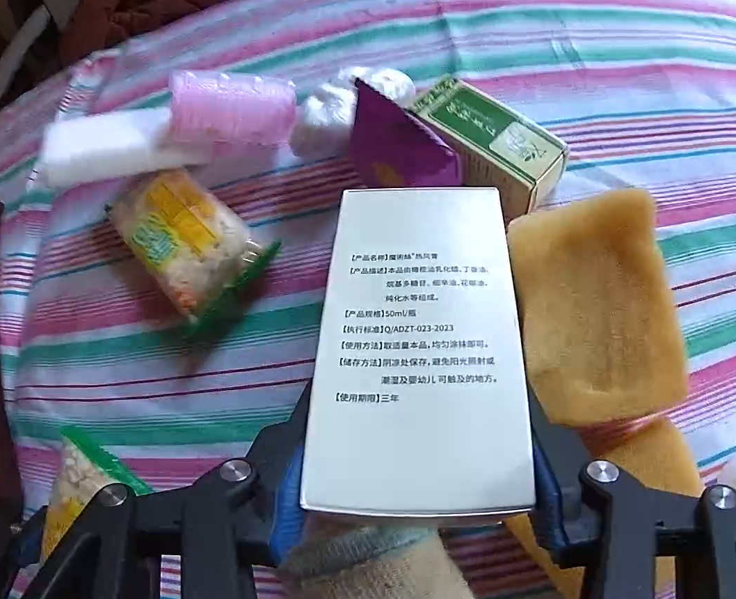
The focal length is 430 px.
Not the pixel distance, the real one: how far is the snack pack at (184, 249) from the green box at (497, 144)? [inches] Round it.
6
Tell me: pixel (527, 580) or the green box at (497, 144), which is nearer the camera?
pixel (527, 580)
Measure pixel (561, 319) to pixel (266, 538), straight line. [inches] Round it.
4
Is the gap between the camera and the snack pack at (184, 249) smaller than 6 inches? (Y/N)
N.
Could you figure out which of pixel (83, 40) and pixel (562, 586) is farther away?
pixel (83, 40)
Check which of pixel (651, 459) and pixel (266, 538) is farther from the camera.
pixel (651, 459)
Which lies at a shorter distance from the camera: pixel (561, 319) or pixel (417, 516)?
pixel (417, 516)
need distance pixel (527, 580) to pixel (651, 459)
[inches] Round it.
3
